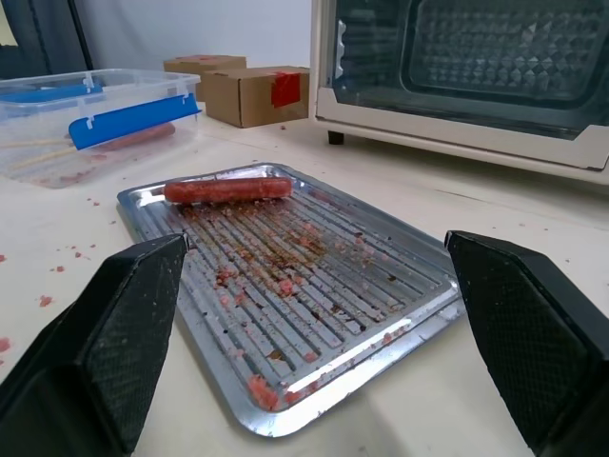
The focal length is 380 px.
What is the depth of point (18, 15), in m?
1.05
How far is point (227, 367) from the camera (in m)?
0.14
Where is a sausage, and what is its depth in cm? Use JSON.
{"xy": [223, 190], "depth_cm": 27.5}
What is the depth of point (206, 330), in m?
0.16
